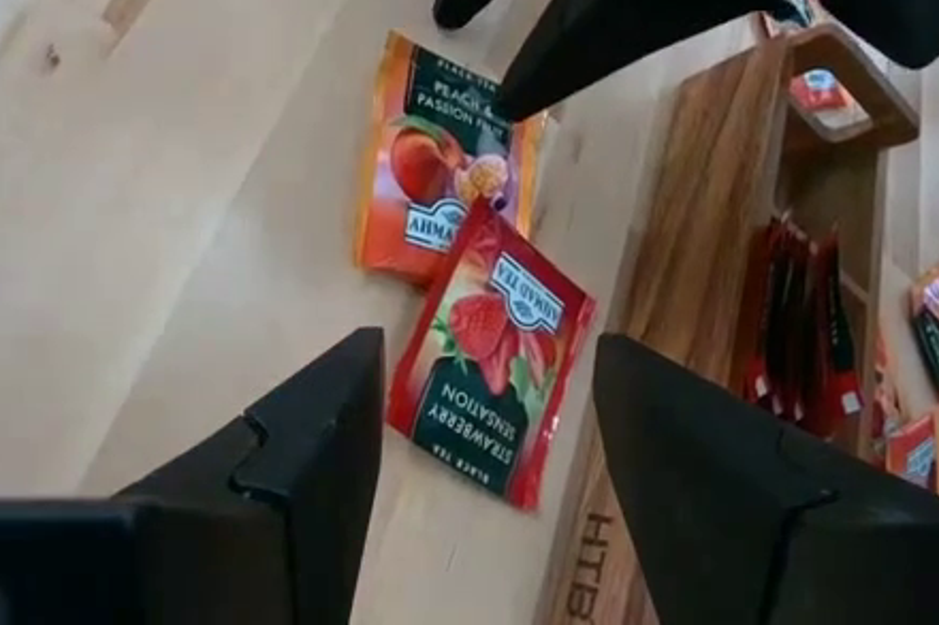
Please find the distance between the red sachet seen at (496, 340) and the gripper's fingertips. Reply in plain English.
That's about 10.2 cm.

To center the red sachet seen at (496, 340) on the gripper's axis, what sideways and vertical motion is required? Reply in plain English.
It's 0.6 cm to the right and 4.3 cm down.

